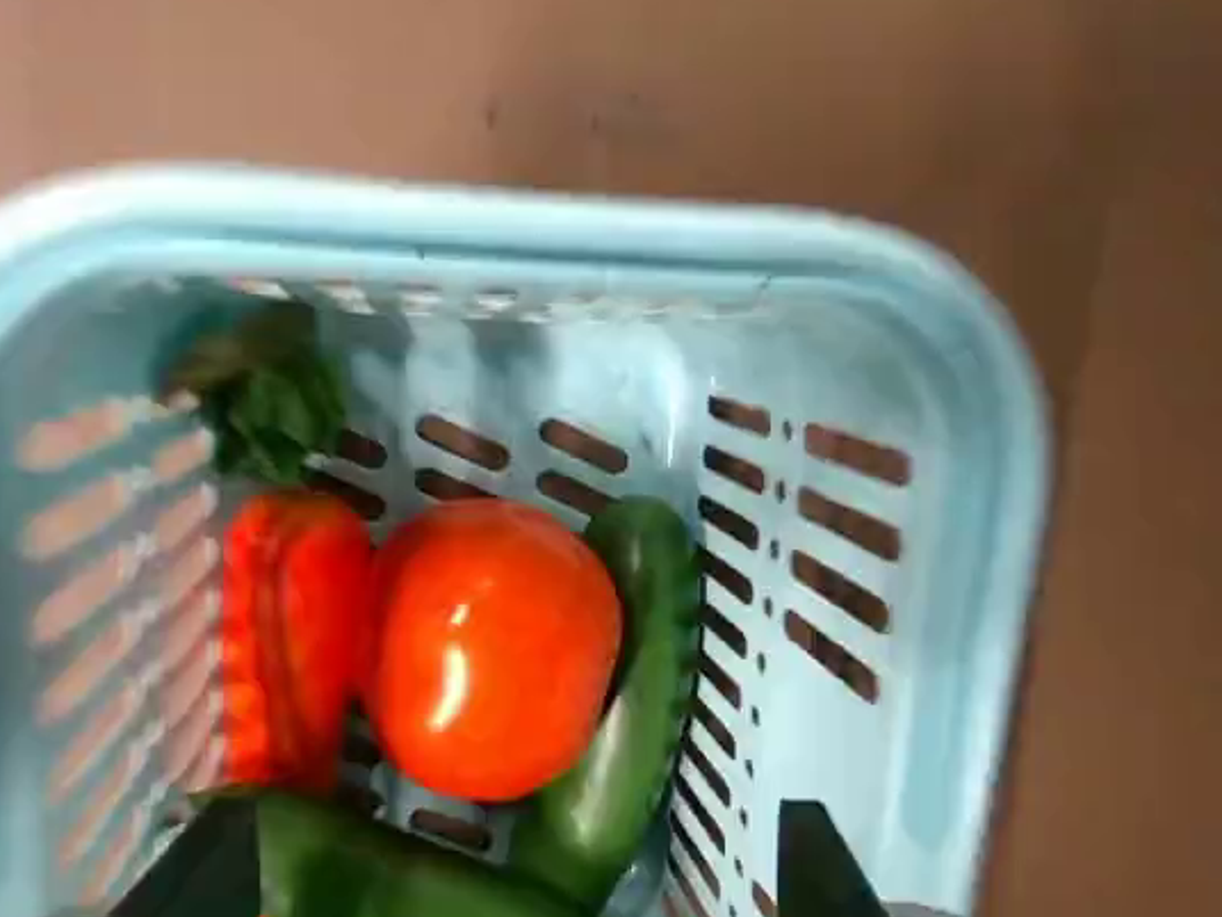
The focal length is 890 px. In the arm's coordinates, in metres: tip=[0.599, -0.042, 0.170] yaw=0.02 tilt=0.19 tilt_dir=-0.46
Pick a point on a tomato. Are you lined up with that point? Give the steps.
Tomato: pixel (495, 648)
Going straight down, the gripper lands at: (487, 635)
Gap right in the picture ≈ 0.002 m
Gap up in the picture ≈ -0.003 m
Picture right, in the arm's axes = (cos(yaw), sin(yaw)) = (cos(0.02), sin(0.02)) = (1.000, 0.020)
Picture up, in the arm's axes = (-sin(yaw), cos(yaw)) = (-0.020, 1.000)
Move = gap right × picture right + gap up × picture up = 0.002 × (1.000, 0.020) + (-0.003) × (-0.020, 1.000) = (0.002, -0.003) m
New position = tip + move = (0.599, -0.042) + (0.002, -0.003) = (0.601, -0.045) m
Length of the move = √(0.002² + (-0.003)²) = 0.004 m
Lined up (within 0.02 m)? 0.004 < 0.02, so yes
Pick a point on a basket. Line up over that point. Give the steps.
Basket: pixel (935, 635)
Going straight down, the gripper lands at: (487, 635)
Gap right in the picture ≈ 0.087 m
Gap up in the picture ≈ 0.020 m
Picture right, in the arm's axes = (cos(yaw), sin(yaw)) = (cos(0.02), sin(0.02)) = (1.000, 0.020)
Picture up, in the arm's axes = (-sin(yaw), cos(yaw)) = (-0.020, 1.000)
Move = gap right × picture right + gap up × picture up = 0.087 × (1.000, 0.020) + 0.020 × (-0.020, 1.000) = (0.087, 0.022) m
New position = tip + move = (0.599, -0.042) + (0.087, 0.022) = (0.686, -0.020) m
Length of the move = √(0.087² + 0.022²) = 0.090 m
Lined up before moving (within 0.02 m)? 0.090 ≥ 0.02, so no
